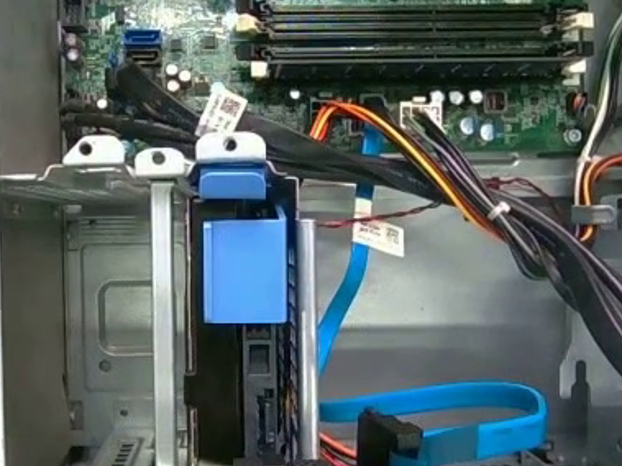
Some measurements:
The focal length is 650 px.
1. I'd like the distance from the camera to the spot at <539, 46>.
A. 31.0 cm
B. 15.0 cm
A
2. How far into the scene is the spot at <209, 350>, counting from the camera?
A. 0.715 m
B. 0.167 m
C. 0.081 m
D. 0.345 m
B
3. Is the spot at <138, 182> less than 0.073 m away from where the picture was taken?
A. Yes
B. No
B
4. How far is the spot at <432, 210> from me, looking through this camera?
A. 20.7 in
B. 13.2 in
B
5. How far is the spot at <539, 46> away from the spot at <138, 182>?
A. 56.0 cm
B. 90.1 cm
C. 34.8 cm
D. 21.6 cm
D
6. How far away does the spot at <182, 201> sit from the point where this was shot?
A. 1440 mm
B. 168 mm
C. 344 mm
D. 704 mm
B
